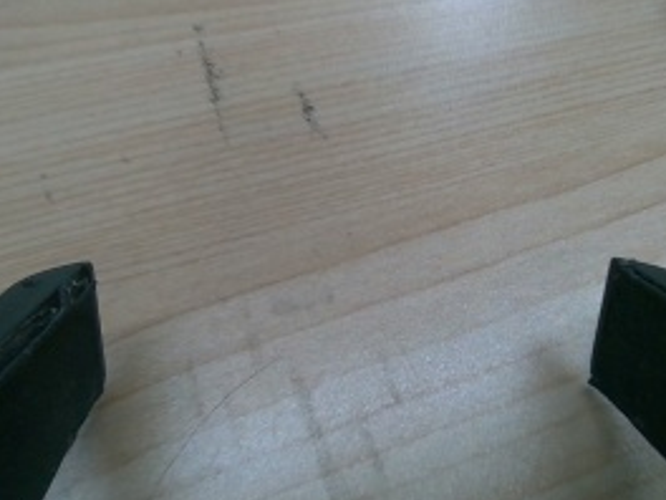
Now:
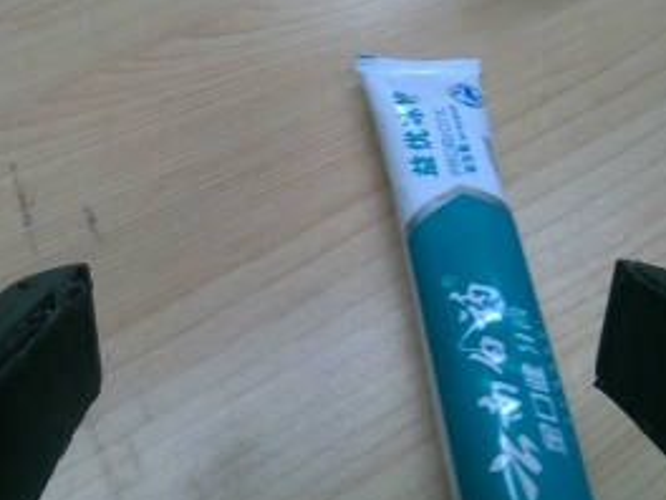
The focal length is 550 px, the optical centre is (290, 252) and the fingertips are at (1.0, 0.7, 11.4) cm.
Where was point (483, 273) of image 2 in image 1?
out of view
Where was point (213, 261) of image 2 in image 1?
[489, 188]
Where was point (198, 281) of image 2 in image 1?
[467, 212]
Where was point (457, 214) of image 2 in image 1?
out of view
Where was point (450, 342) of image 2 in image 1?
out of view
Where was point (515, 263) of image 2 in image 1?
out of view
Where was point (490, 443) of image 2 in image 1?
out of view
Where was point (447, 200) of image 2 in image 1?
out of view
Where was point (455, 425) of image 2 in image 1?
out of view
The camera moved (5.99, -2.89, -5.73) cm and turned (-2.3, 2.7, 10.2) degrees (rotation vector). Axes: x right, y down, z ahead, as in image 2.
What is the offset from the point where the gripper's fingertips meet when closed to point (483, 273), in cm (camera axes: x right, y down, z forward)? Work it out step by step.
In image 1: out of view, so can't triangulate
Depth by eye ≈ 14.7 cm
Right of the camera = (x - centre x) · depth / focal length = (483 - 290) · 14.7 / 550 = 5.2 cm
Down from the camera = (y - centre y) · depth / focal length = (273 - 252) · 14.7 / 550 = 0.6 cm
Offset = (right, down, depth) - fingertips = (5.2, 0.6, 14.7) - (1.0, 0.7, 11.4) = (4.2, -0.1, 3.3) cm
Between the fingers? no
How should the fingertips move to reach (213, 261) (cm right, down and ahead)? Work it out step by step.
In image 1: (489, 188)
Lens distortion: small
Corrected for the turn = (489, 188) rotated by (2.3, -2.7, -10.2) degrees = (445, 135)
Shift in x = 445 - 213 = 232 px
Pixels from centre = 445 - 290 = 155 px
Depth = (focal length · move right - pixels from centre · move ahead) / shift = (550 · 5.99 - 155 · (-5.73)) / 232 = (3294.5 - (-888.15)) / 232 = 4182.65 / 232 = 18.0 cm
Right of the camera = (x - centre x) · depth / focal length = (213 - 290) · 18.0 / 550 = -2.5 cm
Down from the camera = (y - centre y) · depth / focal length = (261 - 252) · 18.0 / 550 = 0.3 cm
Offset = (right, down, depth) - fingertips = (-2.5, 0.3, 18.0) - (1.0, 0.7, 11.4) = (-3.5, -0.4, 6.6) cm
Between the fingers? no
